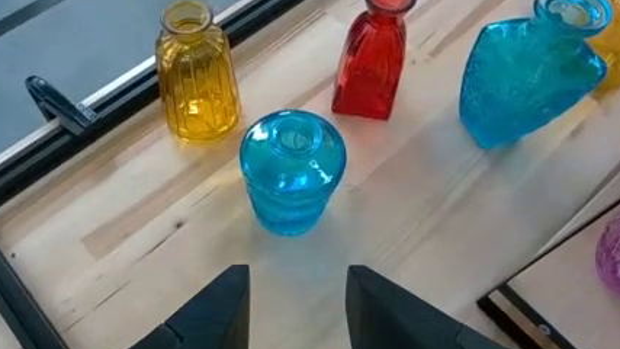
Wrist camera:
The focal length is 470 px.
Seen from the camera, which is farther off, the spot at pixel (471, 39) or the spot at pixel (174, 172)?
the spot at pixel (471, 39)

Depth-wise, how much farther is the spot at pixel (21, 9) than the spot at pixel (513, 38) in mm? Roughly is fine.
1297 millimetres

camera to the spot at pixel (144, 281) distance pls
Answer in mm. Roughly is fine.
334 millimetres

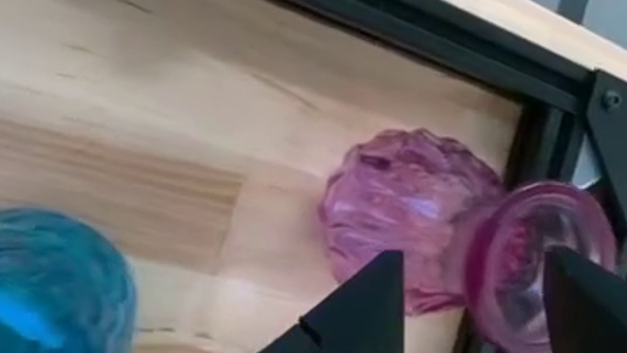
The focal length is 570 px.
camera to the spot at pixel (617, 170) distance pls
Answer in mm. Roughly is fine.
214 millimetres

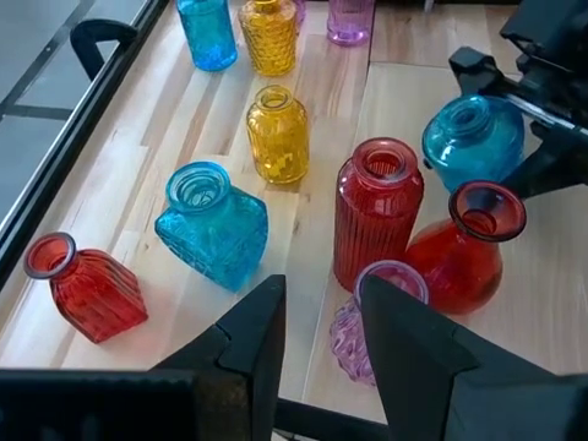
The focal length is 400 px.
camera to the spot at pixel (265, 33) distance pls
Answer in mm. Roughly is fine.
488 millimetres

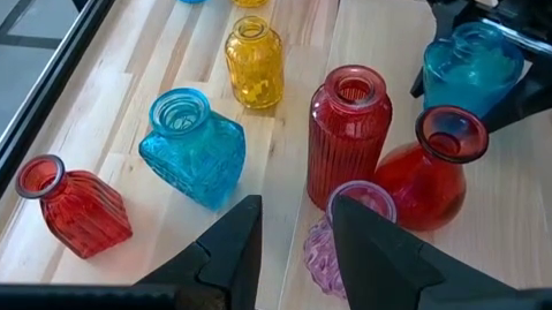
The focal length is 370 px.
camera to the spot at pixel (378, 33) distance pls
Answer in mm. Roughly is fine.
421 millimetres

